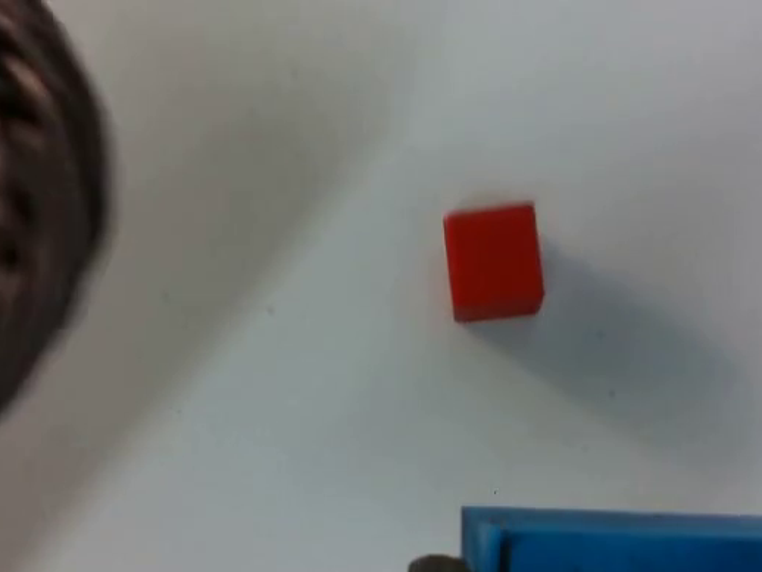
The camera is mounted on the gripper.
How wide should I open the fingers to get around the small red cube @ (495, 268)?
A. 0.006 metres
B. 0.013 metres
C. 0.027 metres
C
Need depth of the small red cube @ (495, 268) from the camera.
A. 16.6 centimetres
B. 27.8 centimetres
B
